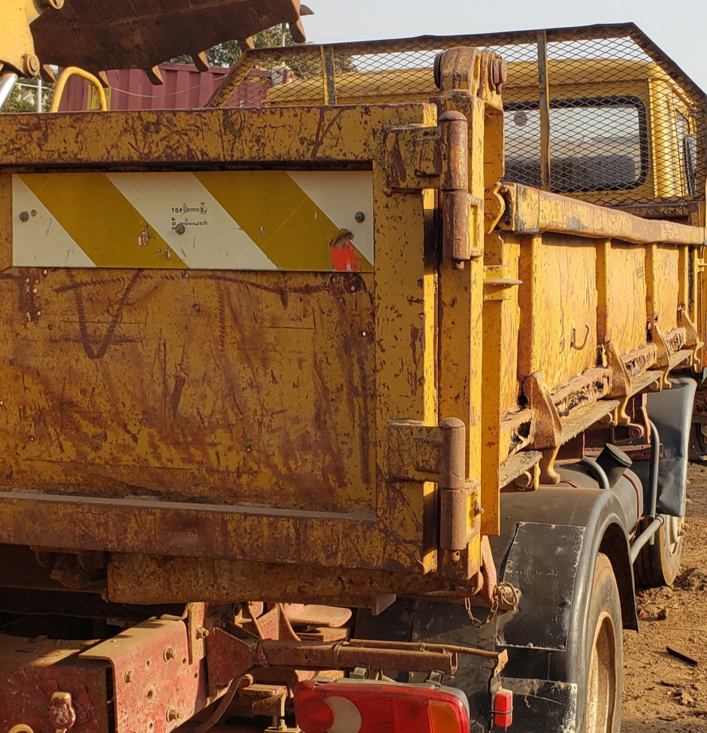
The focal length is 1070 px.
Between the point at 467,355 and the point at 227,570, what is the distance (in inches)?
25.9

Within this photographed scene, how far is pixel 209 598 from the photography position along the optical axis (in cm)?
215

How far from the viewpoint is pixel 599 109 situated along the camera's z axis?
5.53m

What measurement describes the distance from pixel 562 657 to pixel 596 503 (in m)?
0.53

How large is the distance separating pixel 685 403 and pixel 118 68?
3130mm

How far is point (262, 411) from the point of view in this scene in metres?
2.01

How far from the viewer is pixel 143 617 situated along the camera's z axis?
8.55 feet

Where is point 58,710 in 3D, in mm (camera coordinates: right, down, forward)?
(-589, 685, 2112)

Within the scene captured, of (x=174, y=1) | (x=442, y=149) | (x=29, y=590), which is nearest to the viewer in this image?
(x=442, y=149)

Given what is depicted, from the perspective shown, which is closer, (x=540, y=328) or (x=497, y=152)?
(x=497, y=152)

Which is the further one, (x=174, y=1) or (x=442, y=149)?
(x=174, y=1)

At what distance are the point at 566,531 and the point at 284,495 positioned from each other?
1.01 meters

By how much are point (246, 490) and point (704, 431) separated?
5219 mm

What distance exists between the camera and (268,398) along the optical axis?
2.01 metres

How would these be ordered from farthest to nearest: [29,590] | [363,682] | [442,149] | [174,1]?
[174,1], [29,590], [363,682], [442,149]

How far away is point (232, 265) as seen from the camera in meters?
1.99

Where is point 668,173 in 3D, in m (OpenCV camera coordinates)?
(1.67, -1.03, 5.70)

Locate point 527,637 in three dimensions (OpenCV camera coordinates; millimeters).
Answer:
(414, 648, 2544)

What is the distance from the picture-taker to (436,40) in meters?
5.12

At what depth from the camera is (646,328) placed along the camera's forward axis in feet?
15.4

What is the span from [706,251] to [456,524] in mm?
4847

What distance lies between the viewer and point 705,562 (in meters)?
6.27

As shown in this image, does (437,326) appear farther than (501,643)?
No
